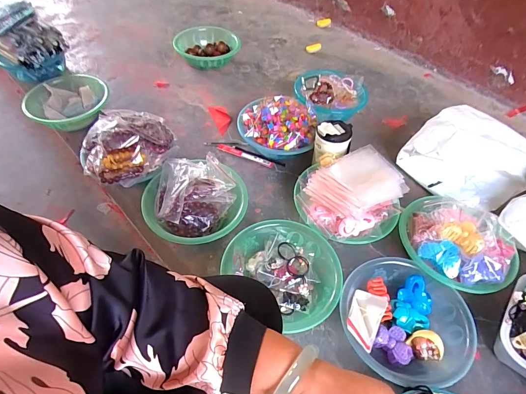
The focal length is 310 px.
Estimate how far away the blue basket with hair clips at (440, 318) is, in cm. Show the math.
Endpoints: (341, 324), (475, 324)
Physical span ≈ 25.6 cm
Apparent span = 475 - 341 = 134 px
Distance from the camera = focal length × physical span / apparent span = 310 × 25.6 / 134 = 59.2 cm
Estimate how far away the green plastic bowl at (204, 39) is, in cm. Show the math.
Endpoints: (172, 45), (241, 45)
Physical span ≈ 25.9 cm
Apparent span = 241 - 172 = 69 px
Distance from the camera = focal length × physical span / apparent span = 310 × 25.9 / 69 = 116.4 cm
